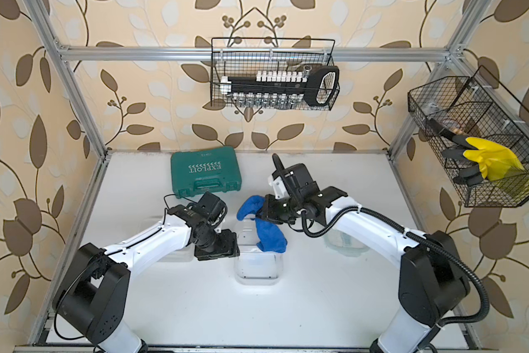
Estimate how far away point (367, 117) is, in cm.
113.3
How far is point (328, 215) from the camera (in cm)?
61.8
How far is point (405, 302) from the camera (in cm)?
50.5
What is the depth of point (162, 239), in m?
0.56
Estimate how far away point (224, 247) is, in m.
0.77
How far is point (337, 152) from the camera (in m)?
1.27
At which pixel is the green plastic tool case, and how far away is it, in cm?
(210, 170), 110.2 cm
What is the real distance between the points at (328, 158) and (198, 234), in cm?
75.9
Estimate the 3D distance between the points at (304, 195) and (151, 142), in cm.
74.9
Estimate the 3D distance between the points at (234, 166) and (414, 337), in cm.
74.2
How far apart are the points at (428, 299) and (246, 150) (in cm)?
89.7
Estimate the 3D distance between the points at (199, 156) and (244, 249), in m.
0.40
